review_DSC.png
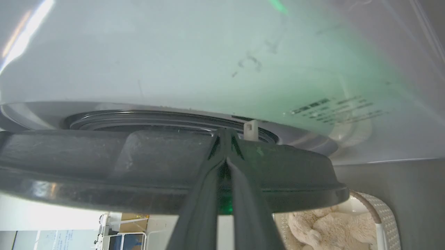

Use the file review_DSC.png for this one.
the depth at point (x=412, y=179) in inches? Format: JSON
{"answer_in": 14.5}
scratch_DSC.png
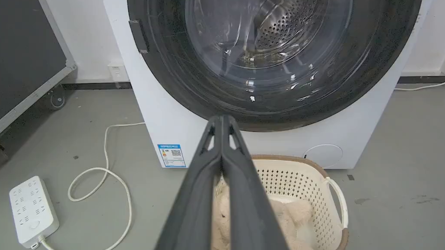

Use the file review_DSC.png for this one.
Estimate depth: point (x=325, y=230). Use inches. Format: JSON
{"answer_in": 16.4}
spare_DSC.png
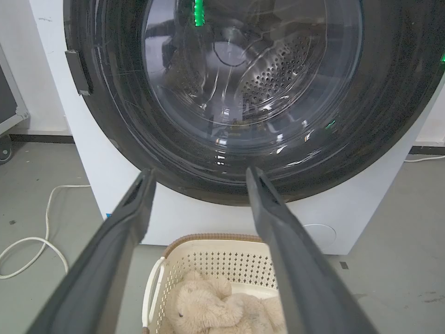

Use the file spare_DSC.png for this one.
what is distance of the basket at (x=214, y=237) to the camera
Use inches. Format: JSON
{"answer_in": 18.5}
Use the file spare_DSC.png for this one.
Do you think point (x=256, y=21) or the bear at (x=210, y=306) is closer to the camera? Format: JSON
{"answer": "point (x=256, y=21)"}
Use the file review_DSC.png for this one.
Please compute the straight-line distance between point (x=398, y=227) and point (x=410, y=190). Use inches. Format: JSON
{"answer_in": 3.6}
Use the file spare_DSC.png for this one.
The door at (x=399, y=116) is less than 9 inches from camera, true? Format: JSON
{"answer": false}
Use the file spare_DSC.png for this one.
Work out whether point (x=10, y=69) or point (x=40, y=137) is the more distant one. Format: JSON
{"answer": "point (x=40, y=137)"}
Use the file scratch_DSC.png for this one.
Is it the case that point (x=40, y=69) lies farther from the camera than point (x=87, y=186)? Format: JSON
{"answer": true}
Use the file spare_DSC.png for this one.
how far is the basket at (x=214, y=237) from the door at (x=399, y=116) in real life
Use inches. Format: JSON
{"answer_in": 14.7}
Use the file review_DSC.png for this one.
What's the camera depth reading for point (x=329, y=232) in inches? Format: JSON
{"answer_in": 16.0}
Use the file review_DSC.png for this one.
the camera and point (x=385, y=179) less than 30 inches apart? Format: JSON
{"answer": true}
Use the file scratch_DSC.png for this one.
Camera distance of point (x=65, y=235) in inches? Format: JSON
{"answer_in": 24.0}
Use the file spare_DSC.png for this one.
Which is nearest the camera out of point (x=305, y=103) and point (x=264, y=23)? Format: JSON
{"answer": "point (x=264, y=23)"}
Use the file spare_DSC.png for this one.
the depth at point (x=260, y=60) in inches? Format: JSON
{"answer_in": 14.5}
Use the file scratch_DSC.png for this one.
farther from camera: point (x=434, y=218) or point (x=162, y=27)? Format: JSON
{"answer": "point (x=434, y=218)"}
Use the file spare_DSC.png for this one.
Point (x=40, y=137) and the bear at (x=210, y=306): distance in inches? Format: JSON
{"answer_in": 46.4}
